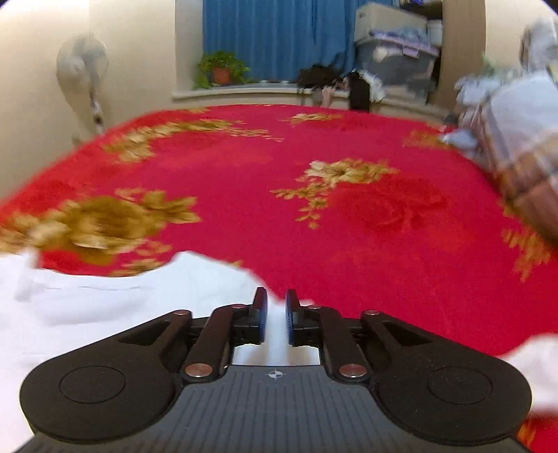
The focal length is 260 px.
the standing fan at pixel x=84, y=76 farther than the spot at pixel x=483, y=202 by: 69.5 centimetres.
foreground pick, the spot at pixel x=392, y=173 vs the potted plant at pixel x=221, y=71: The spot at pixel x=392, y=173.
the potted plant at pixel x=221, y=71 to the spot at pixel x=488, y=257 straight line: 208.7 centimetres.
